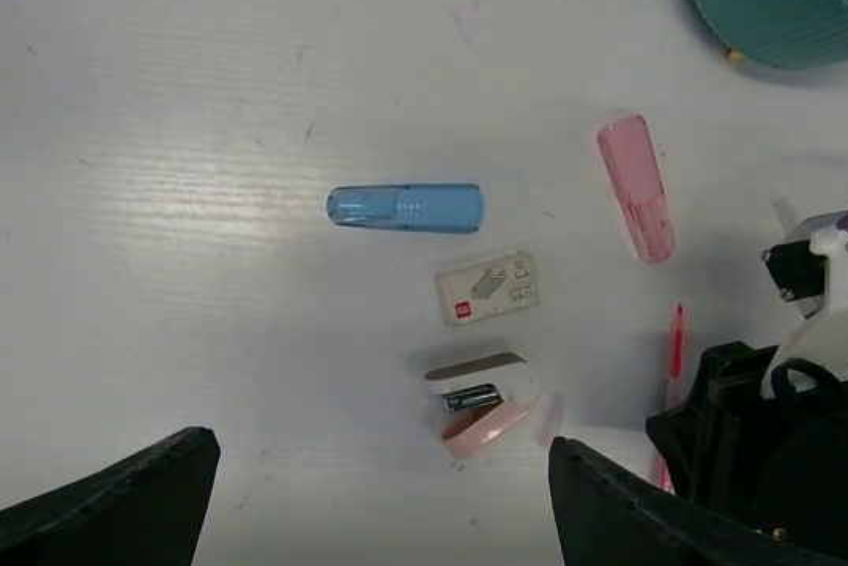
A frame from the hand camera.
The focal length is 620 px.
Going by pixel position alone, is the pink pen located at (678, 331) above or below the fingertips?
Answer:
The pink pen located at (678, 331) appears above the fingertips in the image.
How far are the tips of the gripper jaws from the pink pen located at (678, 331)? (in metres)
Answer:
That's about 0.300 metres.
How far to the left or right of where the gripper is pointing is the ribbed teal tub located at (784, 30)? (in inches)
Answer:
That's 7.5 inches right.
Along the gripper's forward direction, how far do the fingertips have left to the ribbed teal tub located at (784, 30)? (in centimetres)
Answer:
Around 24.2 centimetres forward.
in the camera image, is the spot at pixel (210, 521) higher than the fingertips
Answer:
No.
